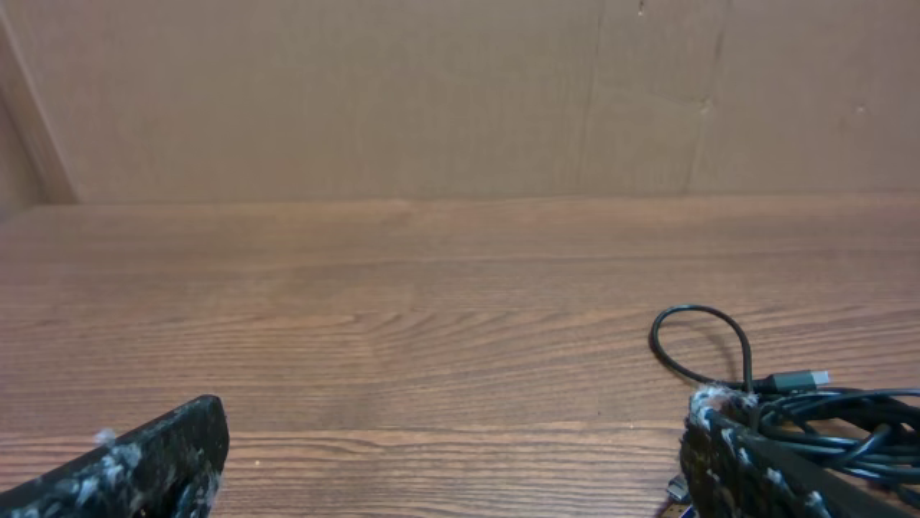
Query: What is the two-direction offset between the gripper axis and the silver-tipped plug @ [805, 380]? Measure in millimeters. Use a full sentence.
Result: The alignment correction needed for the silver-tipped plug @ [805, 380] in the end effector's frame is 212 mm to the right and 120 mm down.
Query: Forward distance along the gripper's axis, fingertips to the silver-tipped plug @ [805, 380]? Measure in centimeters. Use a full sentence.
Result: Depth-wise, along the approach, the silver-tipped plug @ [805, 380] lies in front of the fingers by 15.3 cm.
